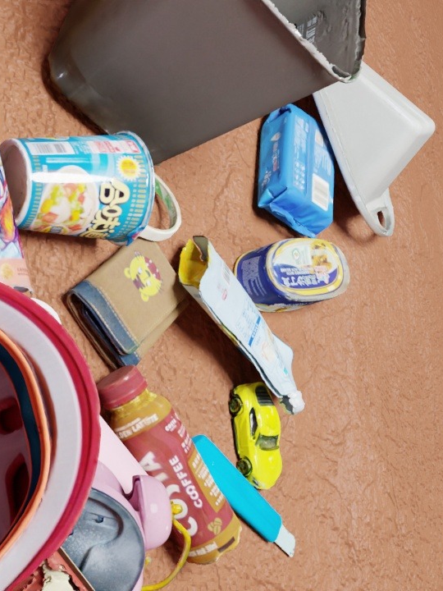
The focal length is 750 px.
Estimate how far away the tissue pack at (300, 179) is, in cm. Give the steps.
Endpoints: (299, 108), (294, 231)
Physical size ≈ 14.2 cm
Size in pixels = √((299 - 294)² + (231 - 108)²) = 123 px
Depth = focal length × physical size / size in pixels = 750 × 14.2 / 123 = 86.6 cm
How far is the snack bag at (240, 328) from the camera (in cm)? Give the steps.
Endpoints: (183, 246), (304, 407)
Physical size ≈ 19.7 cm
Size in pixels = √((304 - 183)² + (407 - 246)²) = 201 px
Depth = focal length × physical size / size in pixels = 750 × 19.7 / 201 = 73.5 cm
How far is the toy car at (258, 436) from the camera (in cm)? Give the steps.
Endpoints: (251, 382), (266, 489)
Physical size ≈ 10.6 cm
Size in pixels = √((266 - 251)² + (489 - 382)²) = 108 px
Depth = focal length × physical size / size in pixels = 750 × 10.6 / 108 = 73.6 cm
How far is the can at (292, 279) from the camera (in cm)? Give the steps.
Endpoints: (243, 287), (344, 256)
Physical size ≈ 11.5 cm
Size in pixels = √((344 - 243)² + (287 - 256)²) = 106 px
Depth = focal length × physical size / size in pixels = 750 × 11.5 / 106 = 81.4 cm
